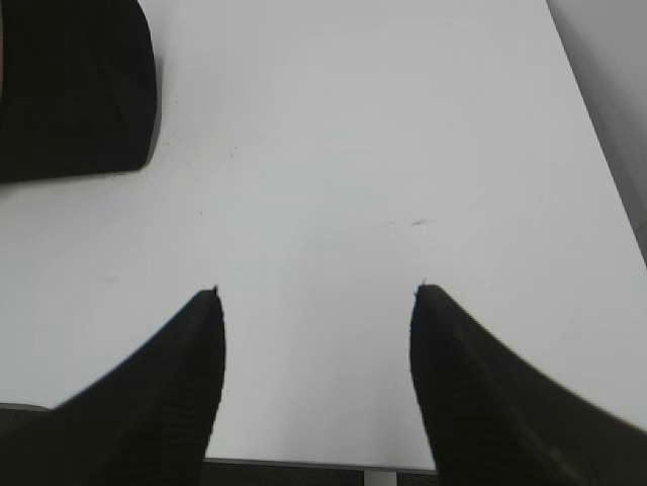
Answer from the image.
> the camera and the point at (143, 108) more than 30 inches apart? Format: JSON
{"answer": false}
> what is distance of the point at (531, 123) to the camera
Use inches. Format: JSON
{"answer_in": 17.5}
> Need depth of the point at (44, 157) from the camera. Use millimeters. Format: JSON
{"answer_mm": 383}
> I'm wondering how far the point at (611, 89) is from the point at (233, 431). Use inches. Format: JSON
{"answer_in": 18.7}
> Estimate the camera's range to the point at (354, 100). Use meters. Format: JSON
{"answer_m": 0.451}
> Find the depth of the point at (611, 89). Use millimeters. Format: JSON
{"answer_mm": 503}
